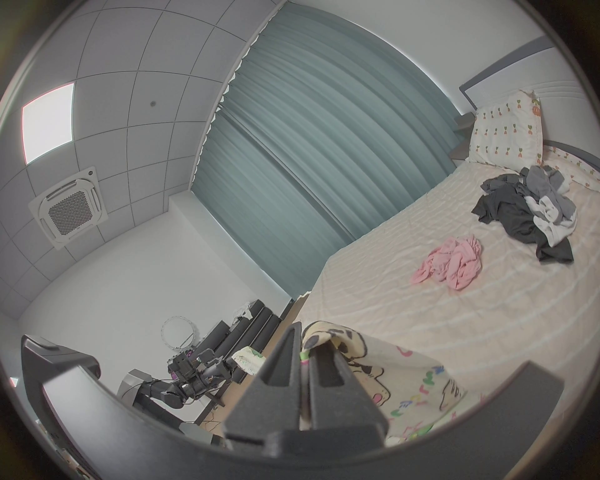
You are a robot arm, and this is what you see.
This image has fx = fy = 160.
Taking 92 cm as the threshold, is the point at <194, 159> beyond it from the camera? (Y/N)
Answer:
Y
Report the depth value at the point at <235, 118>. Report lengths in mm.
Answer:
Estimated at 1693 mm.
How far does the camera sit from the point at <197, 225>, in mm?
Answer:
That's 2498 mm.
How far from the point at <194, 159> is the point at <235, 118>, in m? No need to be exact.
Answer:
Straight line: 1.12 m.
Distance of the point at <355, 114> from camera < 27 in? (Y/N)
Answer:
N
